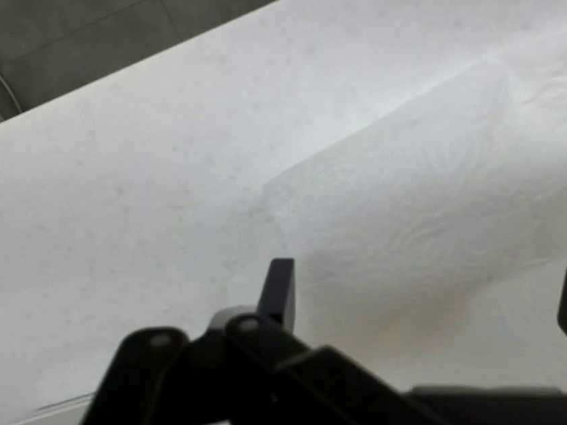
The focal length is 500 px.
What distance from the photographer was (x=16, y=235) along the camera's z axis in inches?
10.64

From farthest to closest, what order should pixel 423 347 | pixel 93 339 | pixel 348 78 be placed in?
pixel 93 339 → pixel 423 347 → pixel 348 78

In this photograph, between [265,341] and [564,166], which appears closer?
[265,341]

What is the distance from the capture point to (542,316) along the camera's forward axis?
243 mm

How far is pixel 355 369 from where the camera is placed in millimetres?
91

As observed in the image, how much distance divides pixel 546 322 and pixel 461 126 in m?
0.118

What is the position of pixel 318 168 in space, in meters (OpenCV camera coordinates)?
(0.016, -0.020, 0.228)

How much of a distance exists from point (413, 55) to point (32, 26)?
113.7 centimetres

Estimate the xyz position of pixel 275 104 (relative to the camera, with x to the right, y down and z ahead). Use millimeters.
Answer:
(-3, -47, 218)

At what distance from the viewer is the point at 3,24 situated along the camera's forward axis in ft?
3.713

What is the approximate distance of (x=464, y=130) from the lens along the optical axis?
209 millimetres

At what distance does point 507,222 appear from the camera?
22.4cm

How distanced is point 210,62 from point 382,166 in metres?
0.086

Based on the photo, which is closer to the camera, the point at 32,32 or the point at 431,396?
the point at 431,396

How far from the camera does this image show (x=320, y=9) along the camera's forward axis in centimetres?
19.9

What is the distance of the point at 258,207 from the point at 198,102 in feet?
0.181

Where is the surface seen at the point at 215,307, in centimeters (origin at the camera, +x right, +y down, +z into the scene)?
(-3.6, 5.1, 27.2)

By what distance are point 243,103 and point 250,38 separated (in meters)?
0.027

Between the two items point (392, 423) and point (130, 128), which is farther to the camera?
point (130, 128)

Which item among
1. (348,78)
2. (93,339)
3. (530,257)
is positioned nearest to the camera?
(348,78)

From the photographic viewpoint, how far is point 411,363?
0.270 m

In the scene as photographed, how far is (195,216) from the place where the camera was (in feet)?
0.817

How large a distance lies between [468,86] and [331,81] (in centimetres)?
5.7
